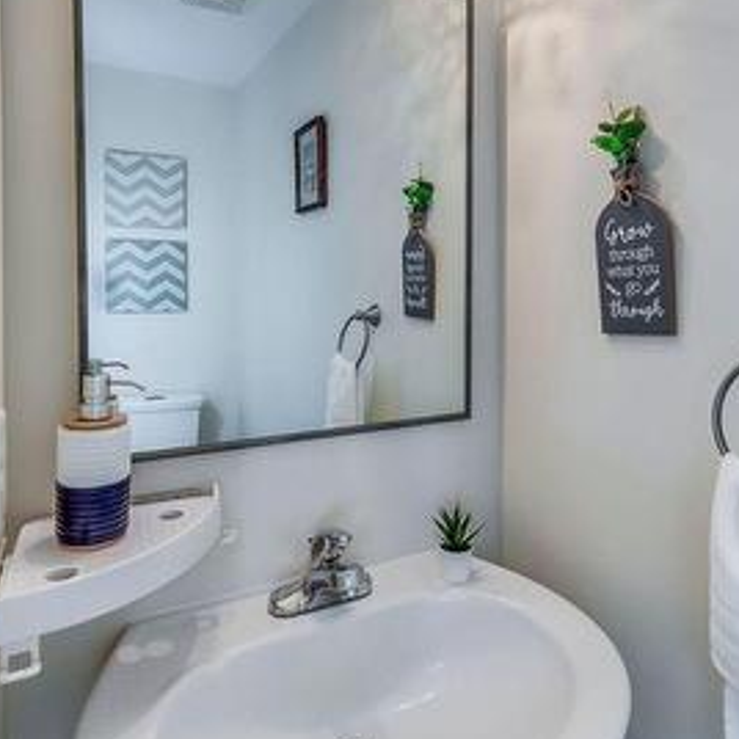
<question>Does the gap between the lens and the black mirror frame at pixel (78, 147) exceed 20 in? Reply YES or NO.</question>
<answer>YES.</answer>
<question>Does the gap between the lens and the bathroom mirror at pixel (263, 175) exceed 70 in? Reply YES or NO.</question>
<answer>NO.</answer>
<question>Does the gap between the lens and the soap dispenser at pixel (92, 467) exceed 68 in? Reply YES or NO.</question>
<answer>NO.</answer>
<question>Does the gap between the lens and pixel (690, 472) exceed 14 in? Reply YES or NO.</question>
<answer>YES.</answer>
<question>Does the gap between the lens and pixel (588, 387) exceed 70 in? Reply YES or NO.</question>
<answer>NO.</answer>
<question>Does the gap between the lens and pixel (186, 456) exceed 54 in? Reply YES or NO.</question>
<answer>NO.</answer>
